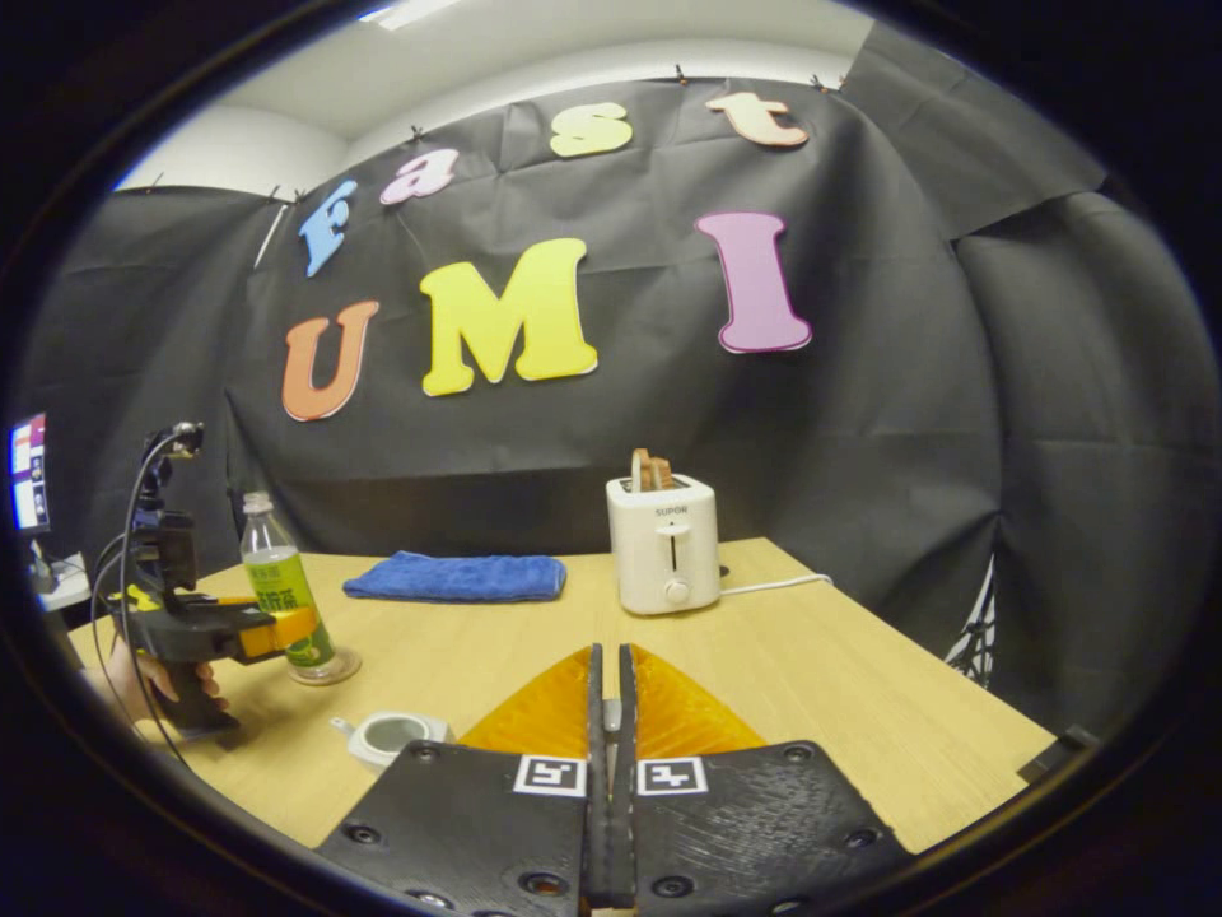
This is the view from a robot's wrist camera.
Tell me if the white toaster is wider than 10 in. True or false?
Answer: False.
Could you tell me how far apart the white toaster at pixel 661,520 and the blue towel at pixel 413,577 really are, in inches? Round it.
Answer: Approx. 16 in.
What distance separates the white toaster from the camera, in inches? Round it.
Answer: Approx. 18 in.
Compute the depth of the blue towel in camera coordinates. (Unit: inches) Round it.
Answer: Approx. 22 in.
